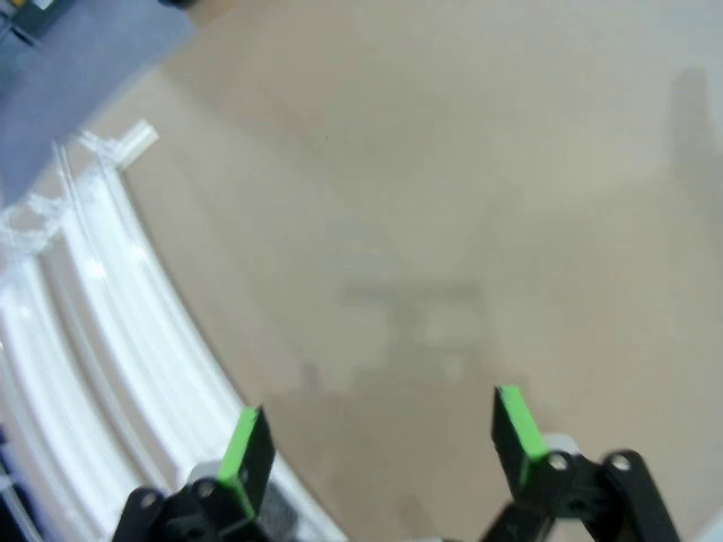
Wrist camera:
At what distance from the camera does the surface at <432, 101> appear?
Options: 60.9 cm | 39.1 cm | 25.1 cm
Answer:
25.1 cm
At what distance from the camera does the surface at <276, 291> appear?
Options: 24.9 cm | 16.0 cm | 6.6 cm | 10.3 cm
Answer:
24.9 cm
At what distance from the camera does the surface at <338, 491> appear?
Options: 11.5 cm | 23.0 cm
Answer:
23.0 cm
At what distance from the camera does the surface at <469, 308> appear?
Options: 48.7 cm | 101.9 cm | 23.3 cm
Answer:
23.3 cm
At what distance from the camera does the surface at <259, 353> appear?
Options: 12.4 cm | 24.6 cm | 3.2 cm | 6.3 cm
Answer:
24.6 cm
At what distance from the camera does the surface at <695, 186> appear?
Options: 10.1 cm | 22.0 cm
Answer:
22.0 cm
